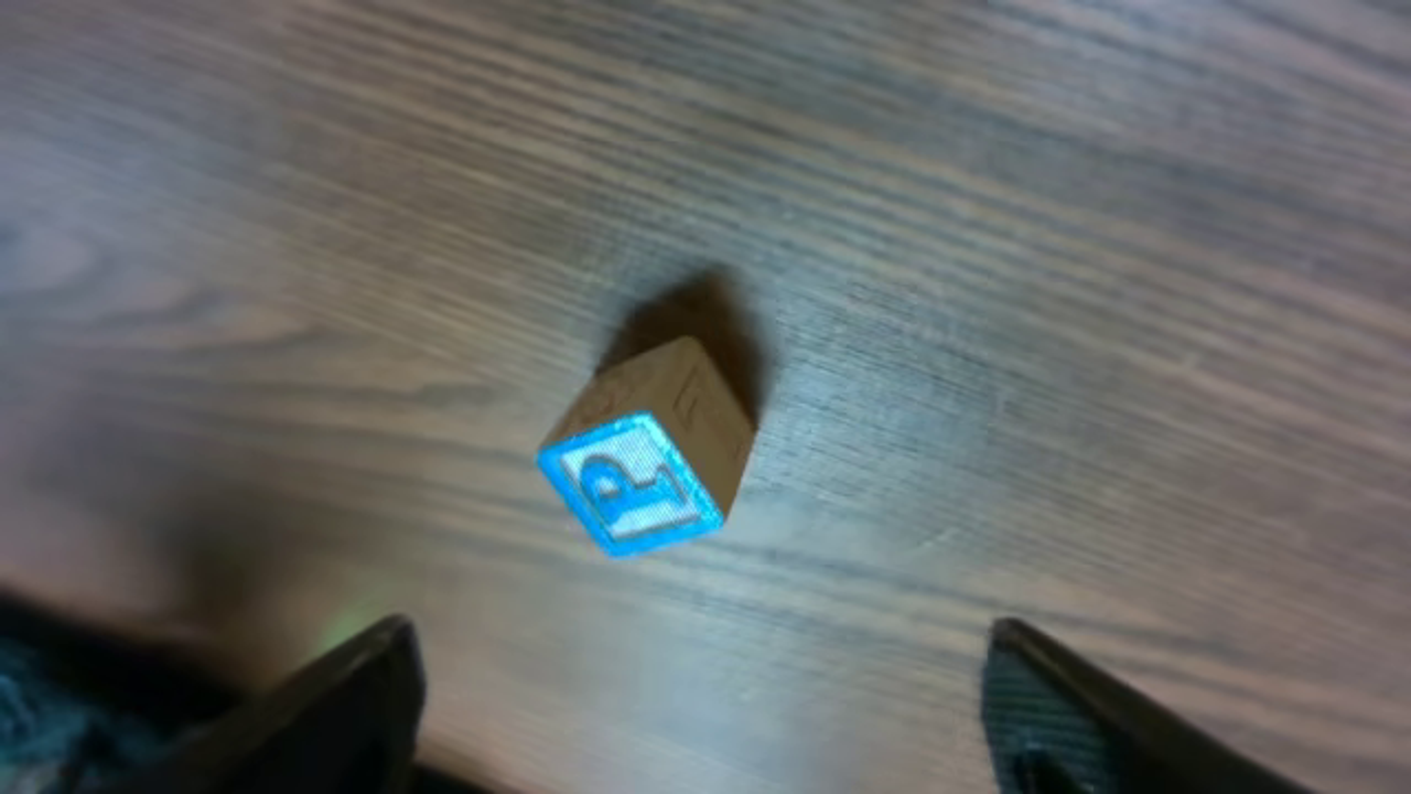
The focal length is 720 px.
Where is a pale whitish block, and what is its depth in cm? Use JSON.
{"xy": [644, 453], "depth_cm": 13.2}
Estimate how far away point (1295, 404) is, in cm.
12.6
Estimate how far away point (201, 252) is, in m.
0.178
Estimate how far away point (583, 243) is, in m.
0.148
